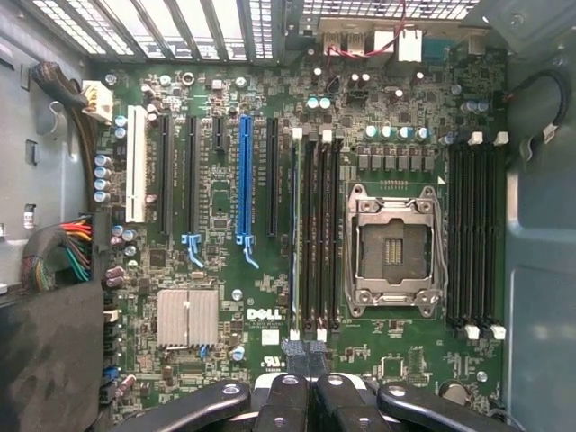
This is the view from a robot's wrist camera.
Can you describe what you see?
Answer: I'm looking down into an open computer case at a motherboard with slots, a metal CPU socket and a heatsink, with black gripper fingers at the bottom edge.
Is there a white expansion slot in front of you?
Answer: Yes, there is a white slot on the left side of the board.
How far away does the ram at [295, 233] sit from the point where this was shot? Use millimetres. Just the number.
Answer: 274
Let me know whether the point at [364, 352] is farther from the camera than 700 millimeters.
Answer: no
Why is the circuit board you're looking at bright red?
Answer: It's actually green.
